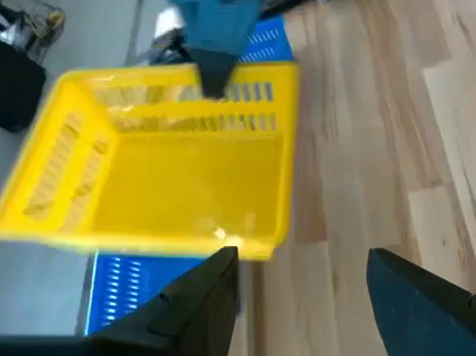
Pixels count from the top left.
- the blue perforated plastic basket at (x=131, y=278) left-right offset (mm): 177 left
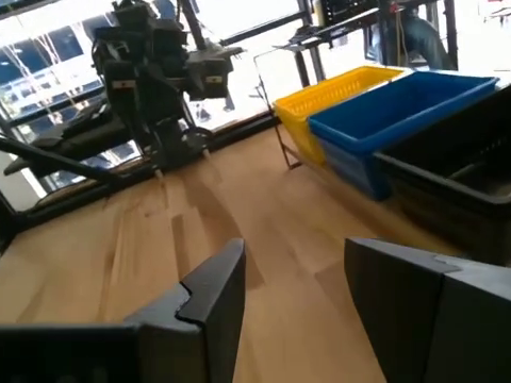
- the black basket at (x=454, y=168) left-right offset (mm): 158 right
